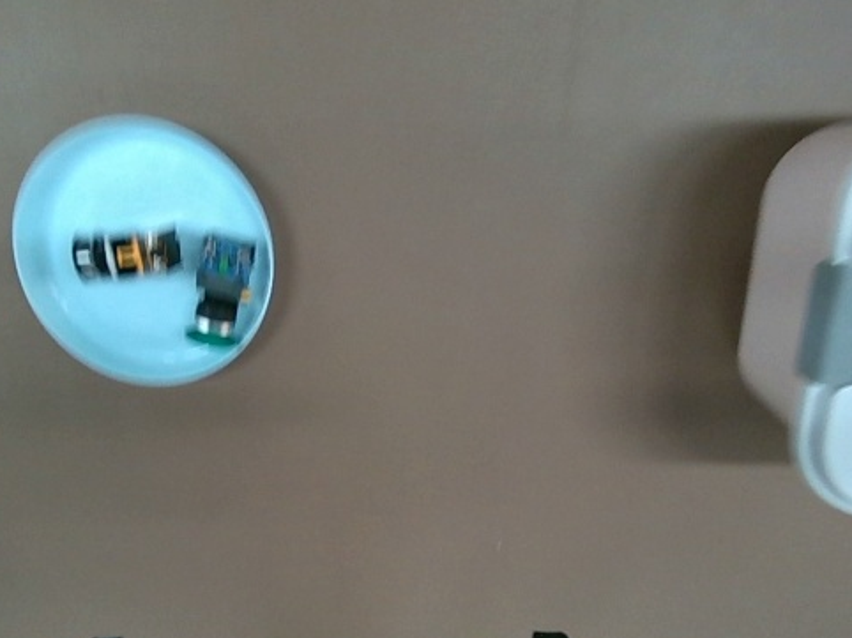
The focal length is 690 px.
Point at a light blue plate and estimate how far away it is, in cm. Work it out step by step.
Pixel: (117, 174)
Opposite edges: (143, 117), (143, 384)
Apparent span = 384 - 117 = 267 px
Physical span ≈ 18.8 cm
Depth = focal length × physical span / apparent span = 690 × 18.8 / 267 = 48.6 cm
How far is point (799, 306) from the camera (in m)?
0.375
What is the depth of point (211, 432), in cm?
54.6
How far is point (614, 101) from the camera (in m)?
0.454
